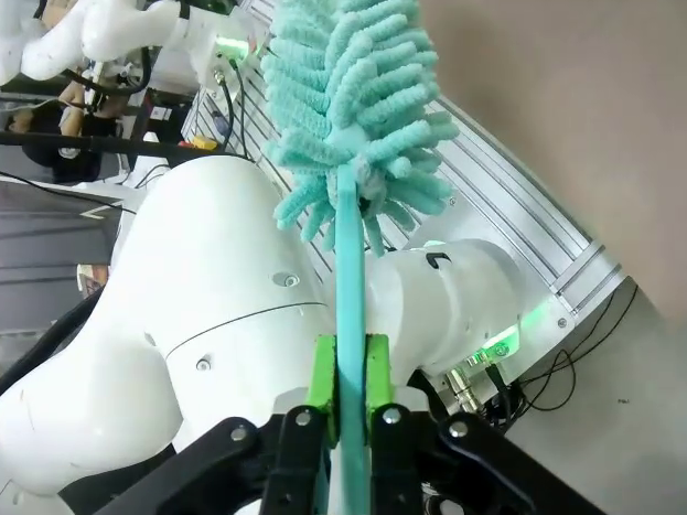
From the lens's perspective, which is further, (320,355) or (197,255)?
(197,255)

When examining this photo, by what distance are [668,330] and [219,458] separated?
1.204m

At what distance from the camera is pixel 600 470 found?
0.940 metres

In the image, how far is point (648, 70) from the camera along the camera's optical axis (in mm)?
233

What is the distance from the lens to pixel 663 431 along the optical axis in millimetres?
810

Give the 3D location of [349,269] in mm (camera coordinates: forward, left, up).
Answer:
(133, -2, -4)

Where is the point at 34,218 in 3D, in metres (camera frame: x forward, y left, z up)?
(3.231, 3.191, 0.418)

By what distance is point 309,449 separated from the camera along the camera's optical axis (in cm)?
8.8

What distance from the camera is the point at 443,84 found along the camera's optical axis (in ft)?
1.225

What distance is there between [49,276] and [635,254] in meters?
4.087

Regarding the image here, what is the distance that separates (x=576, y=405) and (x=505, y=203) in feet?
3.008

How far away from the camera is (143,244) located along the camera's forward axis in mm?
226

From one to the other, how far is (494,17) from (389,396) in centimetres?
37.9

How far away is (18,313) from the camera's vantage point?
8.208 ft

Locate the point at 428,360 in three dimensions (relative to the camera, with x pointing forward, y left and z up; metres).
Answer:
(0.339, -0.075, -0.091)

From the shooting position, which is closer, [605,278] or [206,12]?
[605,278]

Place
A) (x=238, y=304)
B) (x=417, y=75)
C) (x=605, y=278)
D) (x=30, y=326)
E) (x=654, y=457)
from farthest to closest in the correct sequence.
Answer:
(x=30, y=326) → (x=654, y=457) → (x=605, y=278) → (x=238, y=304) → (x=417, y=75)

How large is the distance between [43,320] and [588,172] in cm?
363.5

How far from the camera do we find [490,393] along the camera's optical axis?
44.4 cm

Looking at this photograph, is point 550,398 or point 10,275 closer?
point 550,398

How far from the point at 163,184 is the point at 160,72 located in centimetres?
233.3

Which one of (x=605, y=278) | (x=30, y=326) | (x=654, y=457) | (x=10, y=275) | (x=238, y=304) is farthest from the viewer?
(x=10, y=275)

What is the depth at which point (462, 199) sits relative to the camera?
1.674 feet
